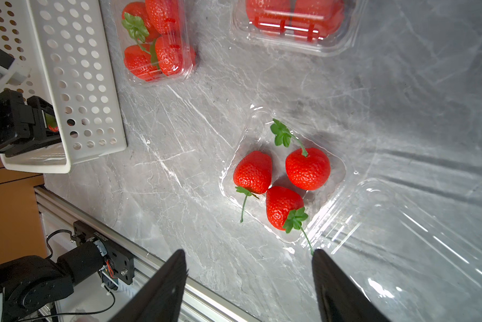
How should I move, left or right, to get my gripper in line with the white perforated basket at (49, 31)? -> left
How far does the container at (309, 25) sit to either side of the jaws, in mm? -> right: 43
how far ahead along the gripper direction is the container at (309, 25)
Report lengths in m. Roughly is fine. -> 0.10
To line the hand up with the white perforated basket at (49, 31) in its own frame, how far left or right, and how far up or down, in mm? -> left: 241, up: 115
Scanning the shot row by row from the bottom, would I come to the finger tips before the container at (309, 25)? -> Yes.
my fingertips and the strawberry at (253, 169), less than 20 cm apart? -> Yes.
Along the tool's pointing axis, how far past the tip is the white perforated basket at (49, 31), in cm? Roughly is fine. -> 19
